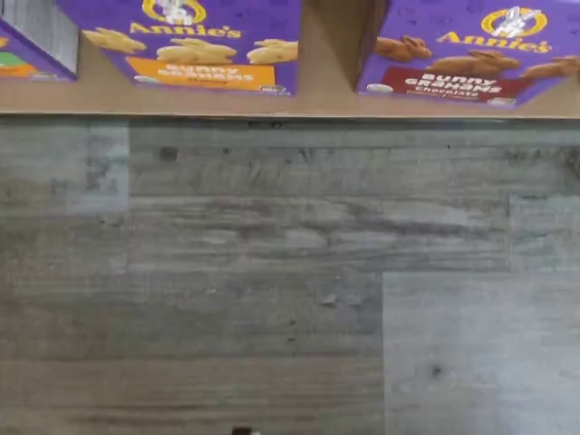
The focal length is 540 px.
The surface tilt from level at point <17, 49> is 89°.
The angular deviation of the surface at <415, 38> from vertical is 0°.
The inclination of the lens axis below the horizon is 87°.
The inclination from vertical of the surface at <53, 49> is 1°.
